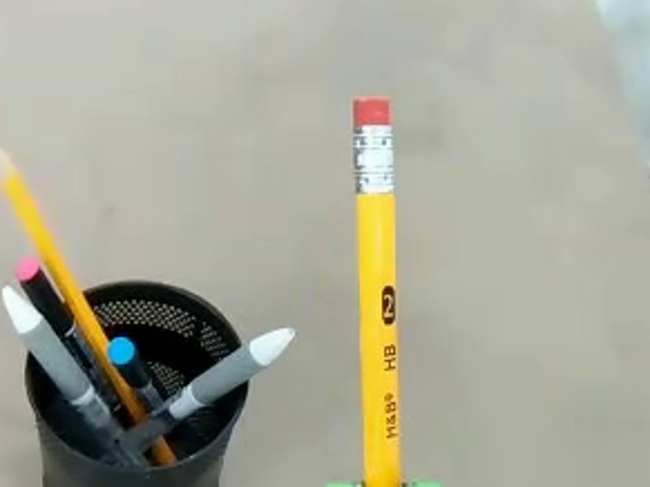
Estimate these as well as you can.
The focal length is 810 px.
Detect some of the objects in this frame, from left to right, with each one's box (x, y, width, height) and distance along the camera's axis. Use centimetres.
1. gray marker: [2, 286, 145, 181]; 26.0 cm
2. black pen: [16, 257, 60, 85]; 26.4 cm
3. gray marker: [125, 328, 170, 121]; 27.6 cm

